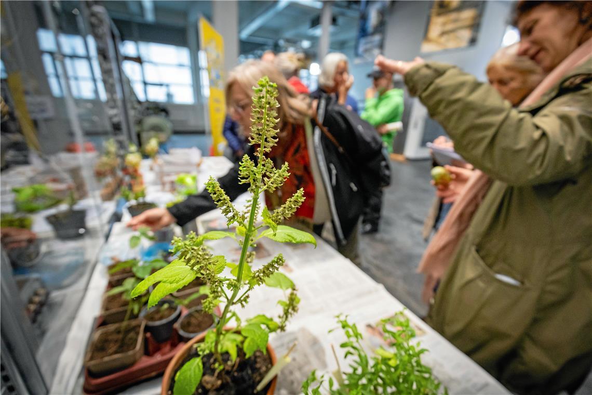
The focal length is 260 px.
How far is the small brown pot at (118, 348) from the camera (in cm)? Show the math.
Edge pixels: (86, 353), (143, 353)
Real span: about 12.8 cm
Span in pixels = 143 - 86 = 57 px
Depth = focal length * real span / span in pixels = 260 * 12.8 / 57 = 58.4 cm
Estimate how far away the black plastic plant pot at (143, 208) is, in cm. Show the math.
Edge pixels: (129, 214), (154, 203)
Real span: about 13.5 cm
Span in pixels = sqrt((154 - 129)^2 + (214 - 203)^2) = 27 px
Depth = focal length * real span / span in pixels = 260 * 13.5 / 27 = 130.0 cm
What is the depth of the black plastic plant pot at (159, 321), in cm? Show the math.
Edge pixels: (162, 300), (162, 343)
Real span: about 10.8 cm
Span in pixels = 343 - 300 = 43 px
Depth = focal length * real span / span in pixels = 260 * 10.8 / 43 = 65.3 cm
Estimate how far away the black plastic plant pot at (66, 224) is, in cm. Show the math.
Edge pixels: (45, 218), (85, 218)
Real span: about 18.5 cm
Span in pixels = 85 - 45 = 40 px
Depth = focal length * real span / span in pixels = 260 * 18.5 / 40 = 120.2 cm
